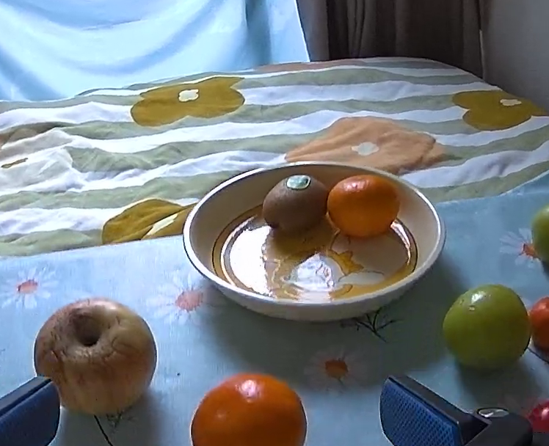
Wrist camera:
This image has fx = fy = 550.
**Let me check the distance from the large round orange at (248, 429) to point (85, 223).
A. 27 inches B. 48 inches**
A

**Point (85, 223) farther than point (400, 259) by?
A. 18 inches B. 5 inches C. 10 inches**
A

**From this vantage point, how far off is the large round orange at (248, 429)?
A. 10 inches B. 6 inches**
A

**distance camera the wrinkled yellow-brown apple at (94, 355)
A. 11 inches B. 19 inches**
A

